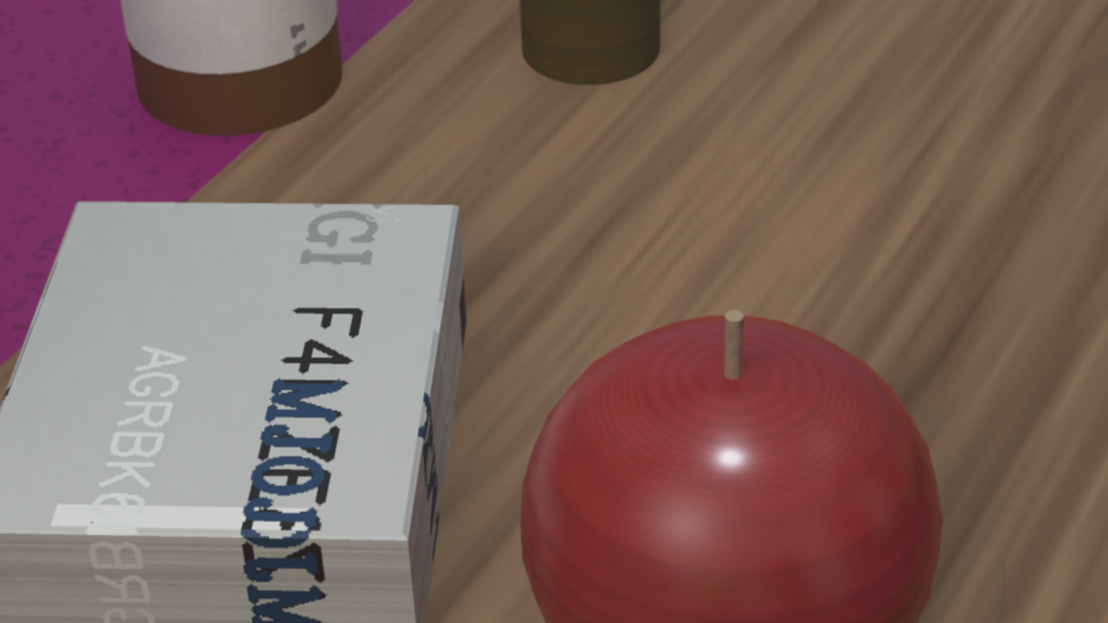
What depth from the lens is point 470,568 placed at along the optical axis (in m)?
0.36

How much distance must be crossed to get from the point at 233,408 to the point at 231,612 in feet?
0.10

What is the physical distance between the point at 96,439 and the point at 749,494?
107 millimetres

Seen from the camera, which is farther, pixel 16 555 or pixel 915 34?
pixel 915 34

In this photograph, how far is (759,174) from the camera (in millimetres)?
443

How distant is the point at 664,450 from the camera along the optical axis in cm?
30.3

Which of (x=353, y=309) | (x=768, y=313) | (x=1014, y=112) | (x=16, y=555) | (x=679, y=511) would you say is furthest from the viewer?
(x=1014, y=112)

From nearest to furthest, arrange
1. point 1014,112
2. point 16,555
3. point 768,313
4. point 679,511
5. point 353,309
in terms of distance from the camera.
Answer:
1. point 679,511
2. point 16,555
3. point 353,309
4. point 768,313
5. point 1014,112

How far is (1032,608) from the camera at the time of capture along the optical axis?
13.80 inches

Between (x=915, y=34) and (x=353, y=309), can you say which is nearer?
(x=353, y=309)

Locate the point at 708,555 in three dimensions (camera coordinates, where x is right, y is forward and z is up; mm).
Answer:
(20, 298, -32)

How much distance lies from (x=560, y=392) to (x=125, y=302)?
3.01 inches

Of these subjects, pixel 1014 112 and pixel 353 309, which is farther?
pixel 1014 112

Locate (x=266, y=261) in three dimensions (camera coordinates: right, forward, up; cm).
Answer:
(-4.8, 38.1, 0.8)

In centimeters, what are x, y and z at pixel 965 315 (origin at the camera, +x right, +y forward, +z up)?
(7.4, 40.7, -0.1)

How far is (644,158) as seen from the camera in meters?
0.45

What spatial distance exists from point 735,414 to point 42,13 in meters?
0.25

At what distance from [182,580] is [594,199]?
135 millimetres

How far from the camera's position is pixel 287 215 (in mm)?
391

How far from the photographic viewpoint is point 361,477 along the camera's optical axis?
1.110 ft

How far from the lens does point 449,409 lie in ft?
1.25

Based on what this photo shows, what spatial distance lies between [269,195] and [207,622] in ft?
0.40

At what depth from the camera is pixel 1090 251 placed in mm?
421
